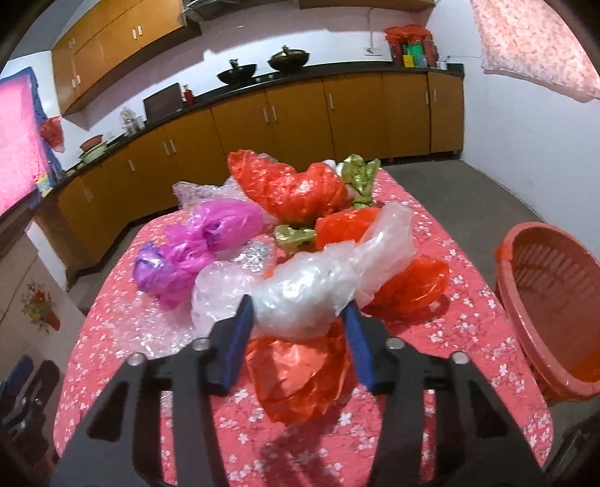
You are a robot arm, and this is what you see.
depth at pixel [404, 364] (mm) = 62
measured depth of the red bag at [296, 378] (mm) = 99
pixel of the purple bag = [199, 244]
